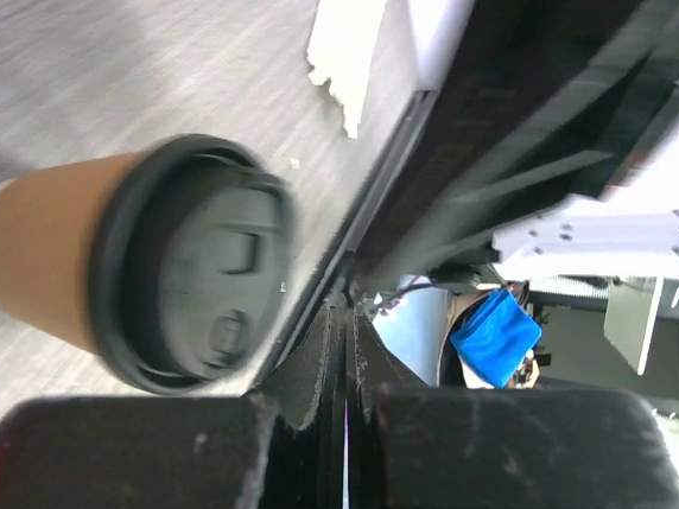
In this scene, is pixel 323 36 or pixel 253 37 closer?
pixel 253 37

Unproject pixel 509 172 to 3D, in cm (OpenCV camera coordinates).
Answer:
(4.7, -2.3, 12.8)

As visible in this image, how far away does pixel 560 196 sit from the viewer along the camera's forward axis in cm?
14.9

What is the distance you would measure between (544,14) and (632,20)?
1.8 cm

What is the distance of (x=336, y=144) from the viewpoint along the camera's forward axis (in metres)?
0.451

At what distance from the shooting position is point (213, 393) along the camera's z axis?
316 mm

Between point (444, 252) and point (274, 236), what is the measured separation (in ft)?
0.204

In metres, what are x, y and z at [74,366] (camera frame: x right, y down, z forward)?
(-0.126, 0.053, 0.222)

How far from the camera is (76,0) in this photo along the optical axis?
0.211 metres

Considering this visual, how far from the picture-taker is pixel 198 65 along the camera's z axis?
11.03 inches

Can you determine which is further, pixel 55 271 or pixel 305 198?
pixel 305 198

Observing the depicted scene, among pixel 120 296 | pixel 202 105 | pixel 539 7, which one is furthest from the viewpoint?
pixel 202 105

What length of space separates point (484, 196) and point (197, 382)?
0.110 metres

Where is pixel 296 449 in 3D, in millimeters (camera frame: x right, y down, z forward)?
(-4, 19, 45)

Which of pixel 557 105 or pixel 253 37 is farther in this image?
pixel 253 37

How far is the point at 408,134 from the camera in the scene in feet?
2.141

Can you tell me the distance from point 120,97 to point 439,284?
1.182ft

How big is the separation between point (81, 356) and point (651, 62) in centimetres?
25.0

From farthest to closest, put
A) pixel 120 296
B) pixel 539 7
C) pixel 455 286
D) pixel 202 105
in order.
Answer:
pixel 455 286 → pixel 202 105 → pixel 120 296 → pixel 539 7

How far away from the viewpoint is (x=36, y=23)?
0.644 feet

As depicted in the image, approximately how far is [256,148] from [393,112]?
0.298 metres

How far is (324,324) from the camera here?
12.2cm

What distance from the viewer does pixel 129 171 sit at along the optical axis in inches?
5.22
